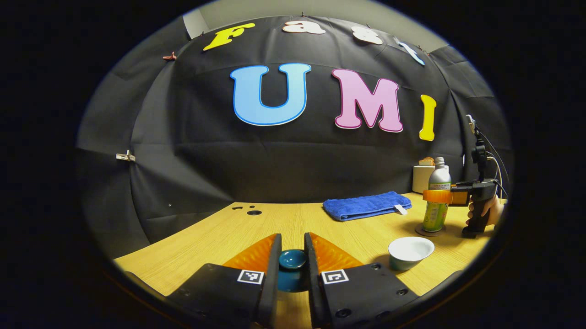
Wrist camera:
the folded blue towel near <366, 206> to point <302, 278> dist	44.7 centimeters
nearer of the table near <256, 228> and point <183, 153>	the table near <256, 228>
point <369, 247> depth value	22.6 centimeters
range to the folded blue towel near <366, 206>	45.2 centimeters
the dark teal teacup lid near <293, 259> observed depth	10.2 centimeters
